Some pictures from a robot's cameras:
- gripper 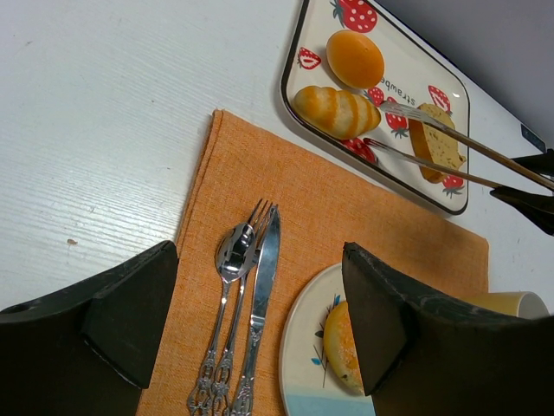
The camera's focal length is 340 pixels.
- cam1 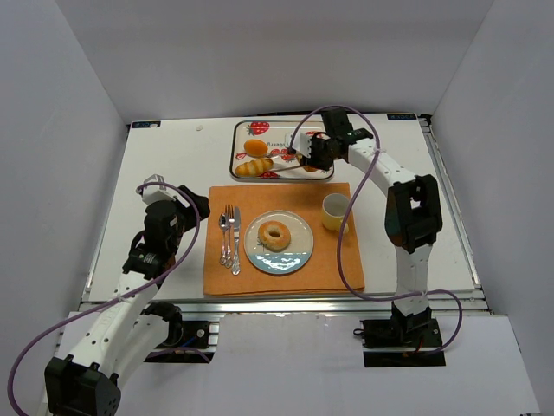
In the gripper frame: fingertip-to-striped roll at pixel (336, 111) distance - 282 millimetres
